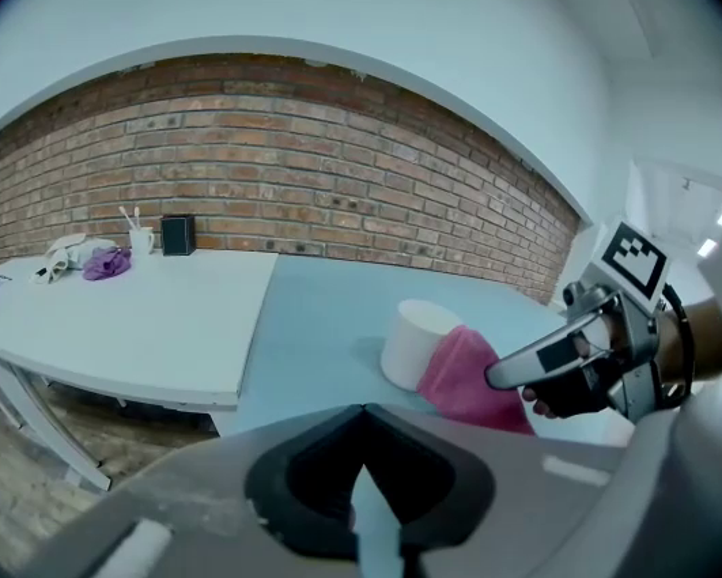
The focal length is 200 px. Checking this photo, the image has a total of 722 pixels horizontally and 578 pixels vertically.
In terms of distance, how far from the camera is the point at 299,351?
10.13 inches

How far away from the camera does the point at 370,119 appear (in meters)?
0.584

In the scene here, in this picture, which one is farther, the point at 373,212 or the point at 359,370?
the point at 373,212

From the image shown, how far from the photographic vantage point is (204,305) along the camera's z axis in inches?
11.79

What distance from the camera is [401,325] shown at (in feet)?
0.730

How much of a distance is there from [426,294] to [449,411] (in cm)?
43.7

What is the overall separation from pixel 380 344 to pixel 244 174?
647 millimetres

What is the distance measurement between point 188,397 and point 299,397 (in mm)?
118

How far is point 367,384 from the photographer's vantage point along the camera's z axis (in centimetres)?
22.7

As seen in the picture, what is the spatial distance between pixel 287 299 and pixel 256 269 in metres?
0.184

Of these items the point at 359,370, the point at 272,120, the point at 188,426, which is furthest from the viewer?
the point at 188,426

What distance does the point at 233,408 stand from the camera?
17.1 centimetres

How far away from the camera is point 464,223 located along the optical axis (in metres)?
0.835

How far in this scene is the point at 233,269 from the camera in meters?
0.470

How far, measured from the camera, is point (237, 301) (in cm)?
33.5

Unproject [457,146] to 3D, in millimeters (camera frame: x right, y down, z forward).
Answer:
(384, -570, 690)

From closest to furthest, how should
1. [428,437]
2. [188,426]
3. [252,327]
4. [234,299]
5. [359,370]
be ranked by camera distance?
[428,437]
[359,370]
[252,327]
[234,299]
[188,426]

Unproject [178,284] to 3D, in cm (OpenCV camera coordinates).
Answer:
(-37.9, -1.4, 34.0)

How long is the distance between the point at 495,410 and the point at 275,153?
77.4 centimetres

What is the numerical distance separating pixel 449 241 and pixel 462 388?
80.7cm

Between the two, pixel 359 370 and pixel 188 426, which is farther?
pixel 188 426

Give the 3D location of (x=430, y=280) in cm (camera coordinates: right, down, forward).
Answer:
(24.9, -3.1, 71.6)

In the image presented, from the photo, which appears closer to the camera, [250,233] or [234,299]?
[234,299]
